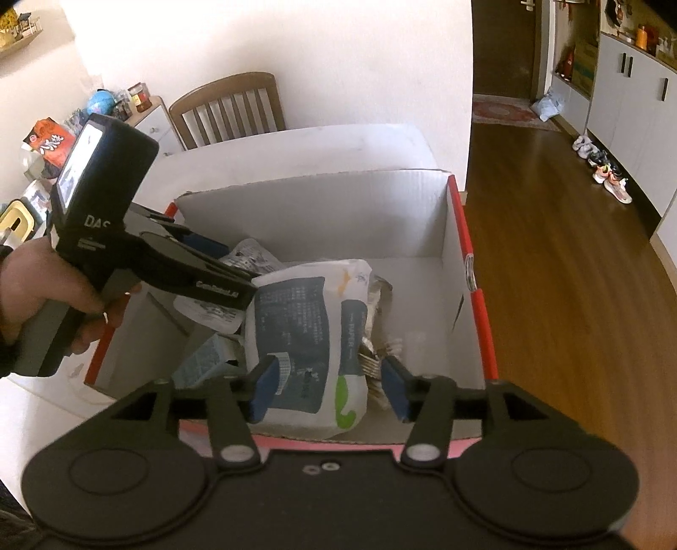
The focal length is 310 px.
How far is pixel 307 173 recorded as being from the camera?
44.0 cm

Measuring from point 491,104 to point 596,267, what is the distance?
1563mm

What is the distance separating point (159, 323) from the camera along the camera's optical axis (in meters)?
0.251

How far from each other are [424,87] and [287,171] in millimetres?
795

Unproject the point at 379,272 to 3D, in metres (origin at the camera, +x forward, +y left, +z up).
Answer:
(0.303, -0.046, 0.014)

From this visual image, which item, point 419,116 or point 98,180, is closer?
point 98,180

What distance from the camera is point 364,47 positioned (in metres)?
0.804

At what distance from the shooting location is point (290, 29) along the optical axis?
759 mm

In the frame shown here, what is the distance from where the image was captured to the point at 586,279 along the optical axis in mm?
951

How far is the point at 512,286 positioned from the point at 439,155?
1.925 feet

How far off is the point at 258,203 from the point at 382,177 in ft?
0.375

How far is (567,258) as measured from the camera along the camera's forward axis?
1.023m

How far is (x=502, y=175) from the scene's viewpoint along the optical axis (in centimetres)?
136.7

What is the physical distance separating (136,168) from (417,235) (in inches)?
9.25

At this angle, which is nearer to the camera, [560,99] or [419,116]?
[419,116]

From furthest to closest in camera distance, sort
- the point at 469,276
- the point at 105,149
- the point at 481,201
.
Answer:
the point at 481,201 > the point at 469,276 > the point at 105,149

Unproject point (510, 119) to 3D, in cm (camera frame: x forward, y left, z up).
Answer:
(170.1, -125.3, 117.5)

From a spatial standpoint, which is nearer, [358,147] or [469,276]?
[469,276]

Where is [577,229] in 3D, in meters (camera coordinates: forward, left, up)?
(1.105, -1.136, 0.265)

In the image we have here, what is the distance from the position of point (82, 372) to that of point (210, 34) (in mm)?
1078

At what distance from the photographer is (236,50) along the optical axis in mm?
813

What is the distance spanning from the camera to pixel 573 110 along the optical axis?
142.3cm

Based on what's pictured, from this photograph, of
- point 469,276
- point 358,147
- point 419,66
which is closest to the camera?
point 469,276
